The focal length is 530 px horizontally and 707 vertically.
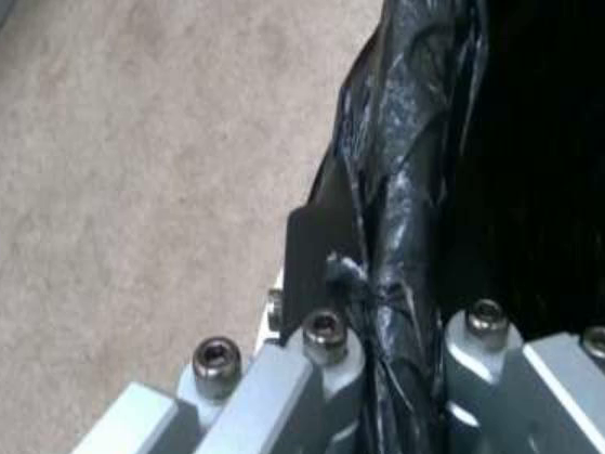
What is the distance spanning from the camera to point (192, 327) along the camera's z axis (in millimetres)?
470

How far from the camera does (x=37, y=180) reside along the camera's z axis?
1.861 feet

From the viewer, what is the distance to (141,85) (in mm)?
608

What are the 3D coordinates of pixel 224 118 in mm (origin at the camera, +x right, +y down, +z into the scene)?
(-84, -88, 571)

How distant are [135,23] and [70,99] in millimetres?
110

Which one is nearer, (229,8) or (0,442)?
(0,442)

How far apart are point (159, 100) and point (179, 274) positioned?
0.178 meters

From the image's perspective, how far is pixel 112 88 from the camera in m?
0.613

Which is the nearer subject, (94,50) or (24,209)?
(24,209)

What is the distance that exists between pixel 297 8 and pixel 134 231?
279 millimetres

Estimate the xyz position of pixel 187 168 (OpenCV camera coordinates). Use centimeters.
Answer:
(-11.8, -4.5, 54.8)

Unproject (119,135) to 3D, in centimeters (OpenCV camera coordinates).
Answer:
(-20.0, -7.5, 57.9)

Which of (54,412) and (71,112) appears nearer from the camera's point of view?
(54,412)

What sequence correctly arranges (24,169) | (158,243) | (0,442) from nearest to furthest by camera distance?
1. (0,442)
2. (158,243)
3. (24,169)

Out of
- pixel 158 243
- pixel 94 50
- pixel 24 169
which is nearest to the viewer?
pixel 158 243

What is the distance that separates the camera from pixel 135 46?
0.640 metres

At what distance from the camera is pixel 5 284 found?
51.4 cm

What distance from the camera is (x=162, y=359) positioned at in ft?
1.514

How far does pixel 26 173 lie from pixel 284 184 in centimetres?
28.6

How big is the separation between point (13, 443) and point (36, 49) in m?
0.383

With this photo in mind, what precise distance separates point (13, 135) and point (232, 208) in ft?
0.919

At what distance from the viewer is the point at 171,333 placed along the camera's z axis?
0.471m

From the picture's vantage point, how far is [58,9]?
2.263 ft
